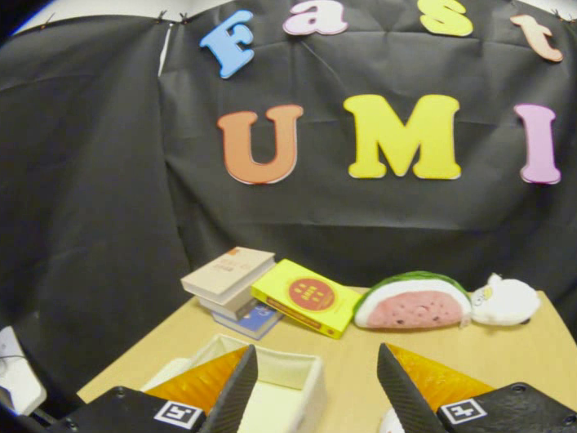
| d(the white plush toy at [505, 301], the watermelon-slice toy at [413, 305]) (cm) | 24.6 |
| the yellow book at [305, 297] depth (from camera) (cm) | 63.4 |
| the white plush toy at [505, 301] depth estimate (cm) | 43.4 |
| camera depth of the bench at [509, 353] (cm) | 34.5 |
| the watermelon-slice toy at [413, 305]-to-surface at [477, 138] depth gap (cm) | 10.4 |
